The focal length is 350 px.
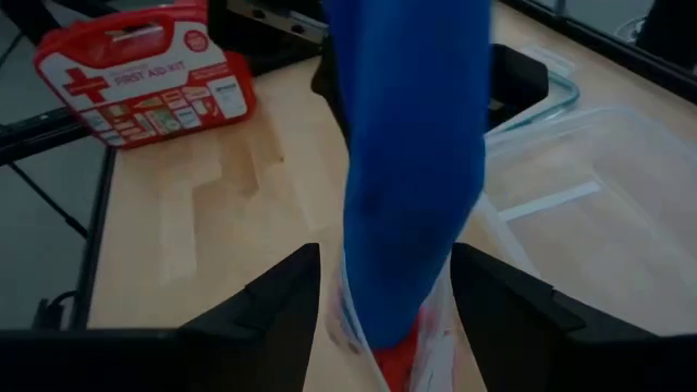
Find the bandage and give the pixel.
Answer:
(414, 163)

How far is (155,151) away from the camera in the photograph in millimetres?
538

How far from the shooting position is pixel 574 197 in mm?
362

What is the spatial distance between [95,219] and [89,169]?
0.129 m

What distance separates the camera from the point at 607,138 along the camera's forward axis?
0.406 metres

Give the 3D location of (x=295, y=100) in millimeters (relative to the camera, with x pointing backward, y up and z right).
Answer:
(-563, 155, -91)

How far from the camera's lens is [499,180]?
0.393m

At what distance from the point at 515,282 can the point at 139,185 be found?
0.533m

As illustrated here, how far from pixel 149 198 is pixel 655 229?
572 millimetres

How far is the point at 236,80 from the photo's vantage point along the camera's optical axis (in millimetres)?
497

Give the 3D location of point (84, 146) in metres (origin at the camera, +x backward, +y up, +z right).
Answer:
(-0.587, 0.086, -0.450)

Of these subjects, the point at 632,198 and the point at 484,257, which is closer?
the point at 484,257

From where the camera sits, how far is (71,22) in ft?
1.538

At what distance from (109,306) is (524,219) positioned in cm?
44.0

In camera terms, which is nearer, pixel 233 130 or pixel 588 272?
pixel 588 272

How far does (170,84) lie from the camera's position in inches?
19.09

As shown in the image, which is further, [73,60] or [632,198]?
[73,60]

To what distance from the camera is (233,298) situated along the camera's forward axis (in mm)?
69
